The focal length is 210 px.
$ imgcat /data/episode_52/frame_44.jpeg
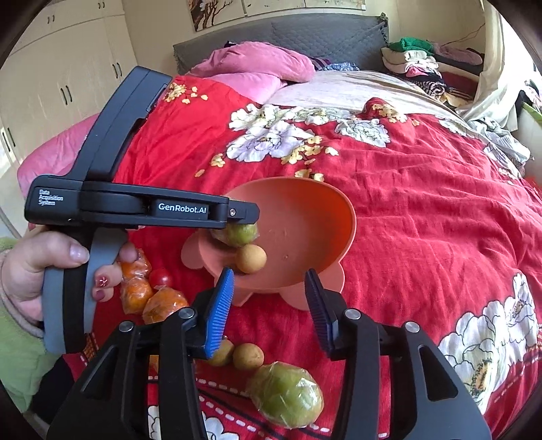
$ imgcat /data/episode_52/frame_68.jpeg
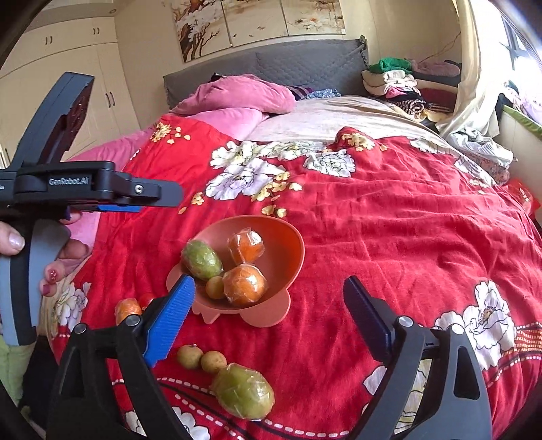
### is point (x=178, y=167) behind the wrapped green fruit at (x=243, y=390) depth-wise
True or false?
true

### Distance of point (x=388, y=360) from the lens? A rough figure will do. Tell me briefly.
6cm, roughly.

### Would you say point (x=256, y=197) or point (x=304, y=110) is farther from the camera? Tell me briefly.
I'd go with point (x=304, y=110).

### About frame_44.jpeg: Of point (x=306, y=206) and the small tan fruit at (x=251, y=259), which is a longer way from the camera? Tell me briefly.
The more distant is point (x=306, y=206).

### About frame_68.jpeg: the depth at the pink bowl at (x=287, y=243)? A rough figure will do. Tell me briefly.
Roughly 23cm from the viewpoint.

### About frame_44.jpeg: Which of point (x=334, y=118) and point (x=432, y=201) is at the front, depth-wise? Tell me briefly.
Point (x=432, y=201), by the look of it.

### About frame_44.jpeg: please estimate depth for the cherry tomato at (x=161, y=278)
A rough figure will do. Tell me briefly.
18cm, roughly.

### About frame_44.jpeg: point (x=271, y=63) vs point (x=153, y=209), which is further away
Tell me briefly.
Point (x=271, y=63), it's more distant.

